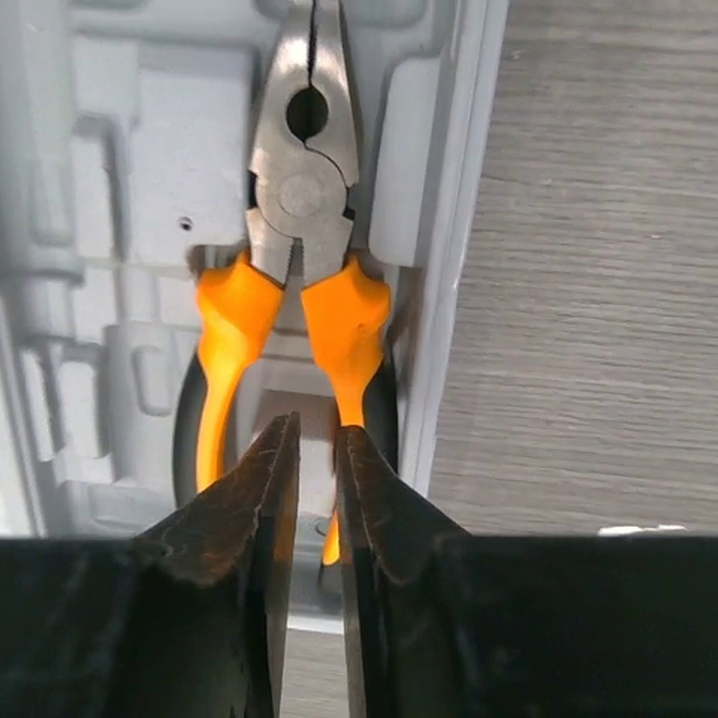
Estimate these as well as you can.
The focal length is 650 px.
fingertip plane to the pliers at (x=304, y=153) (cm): 4.0
